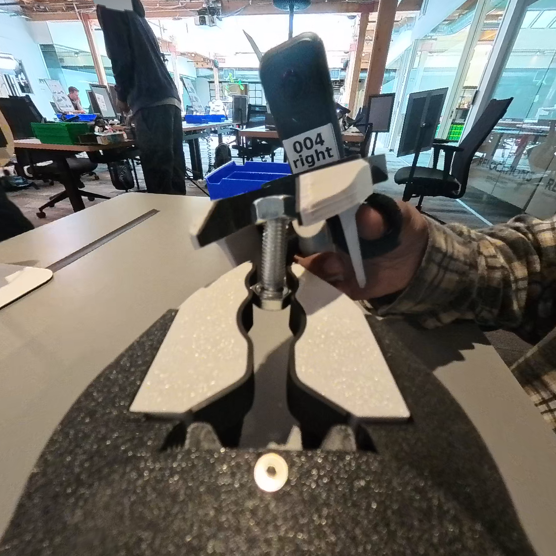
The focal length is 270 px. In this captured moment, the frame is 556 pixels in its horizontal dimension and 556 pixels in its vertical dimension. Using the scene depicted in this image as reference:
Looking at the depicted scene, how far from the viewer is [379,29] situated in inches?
121.24

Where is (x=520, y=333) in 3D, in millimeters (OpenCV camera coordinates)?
(287, 67, 324)

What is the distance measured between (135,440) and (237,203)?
3.95 inches

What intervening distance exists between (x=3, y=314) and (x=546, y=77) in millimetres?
3937

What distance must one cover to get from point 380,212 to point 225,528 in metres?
0.167

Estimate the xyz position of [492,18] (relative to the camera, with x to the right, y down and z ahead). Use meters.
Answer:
(2.679, -3.243, 3.553)

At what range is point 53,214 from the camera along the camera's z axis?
2748 mm

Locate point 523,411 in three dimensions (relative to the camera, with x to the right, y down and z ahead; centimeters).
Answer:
(20.5, 11.2, 22.6)

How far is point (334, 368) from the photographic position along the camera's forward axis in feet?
0.243

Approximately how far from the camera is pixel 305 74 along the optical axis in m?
0.183

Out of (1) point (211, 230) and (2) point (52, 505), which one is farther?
(1) point (211, 230)

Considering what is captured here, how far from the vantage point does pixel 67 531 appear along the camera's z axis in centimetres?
4.0

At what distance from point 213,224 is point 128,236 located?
490 millimetres

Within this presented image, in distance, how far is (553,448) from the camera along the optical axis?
0.200 m

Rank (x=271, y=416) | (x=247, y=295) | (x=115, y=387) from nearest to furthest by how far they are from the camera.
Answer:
(x=115, y=387)
(x=247, y=295)
(x=271, y=416)

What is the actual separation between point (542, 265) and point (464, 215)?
3412 millimetres

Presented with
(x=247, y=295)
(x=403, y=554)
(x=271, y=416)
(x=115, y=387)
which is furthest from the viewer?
(x=271, y=416)

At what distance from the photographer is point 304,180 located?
9.8 centimetres

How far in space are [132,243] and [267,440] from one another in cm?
43.3

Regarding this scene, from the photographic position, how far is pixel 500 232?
305 millimetres

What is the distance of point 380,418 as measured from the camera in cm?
6.2

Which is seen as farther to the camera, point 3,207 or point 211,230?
point 3,207

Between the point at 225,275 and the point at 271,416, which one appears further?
the point at 271,416
